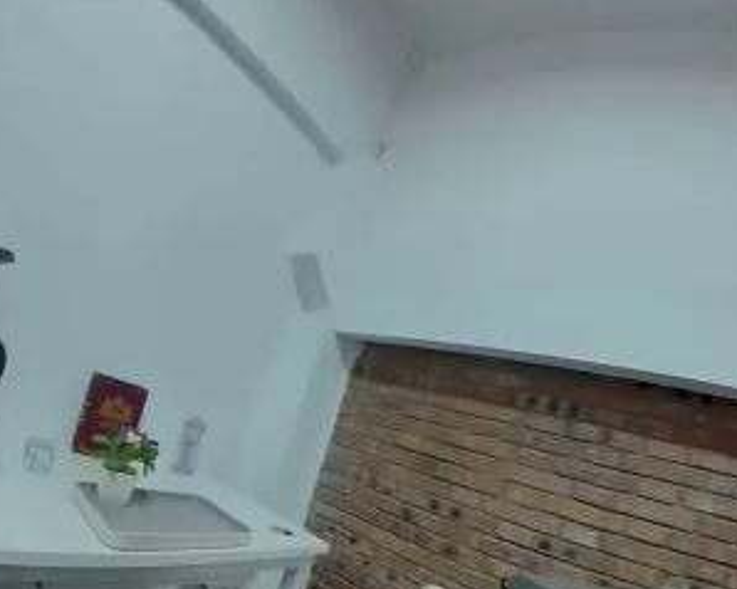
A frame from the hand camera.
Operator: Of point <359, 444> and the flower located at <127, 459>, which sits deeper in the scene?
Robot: Point <359, 444>
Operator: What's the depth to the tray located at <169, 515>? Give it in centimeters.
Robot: 55.7 centimeters
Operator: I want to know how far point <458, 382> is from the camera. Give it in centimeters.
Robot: 120.8 centimeters
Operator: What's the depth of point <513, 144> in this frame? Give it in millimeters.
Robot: 1416 millimeters
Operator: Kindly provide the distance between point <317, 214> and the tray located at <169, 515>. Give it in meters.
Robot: 1.239 meters
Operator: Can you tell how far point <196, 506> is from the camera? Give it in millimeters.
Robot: 676 millimeters
